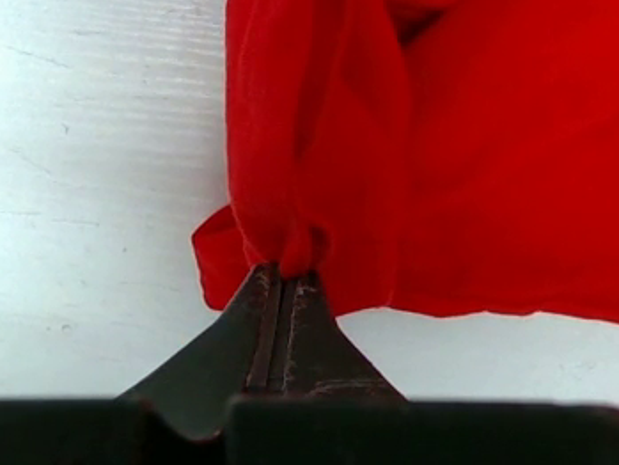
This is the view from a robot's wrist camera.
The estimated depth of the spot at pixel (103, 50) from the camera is 20.6 cm.
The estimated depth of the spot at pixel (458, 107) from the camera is 17.5 cm.
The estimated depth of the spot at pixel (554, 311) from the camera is 24.5 cm.
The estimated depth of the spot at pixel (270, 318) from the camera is 11.1 cm.
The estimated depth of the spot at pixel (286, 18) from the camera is 15.3 cm.
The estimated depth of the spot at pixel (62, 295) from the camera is 24.9 cm.
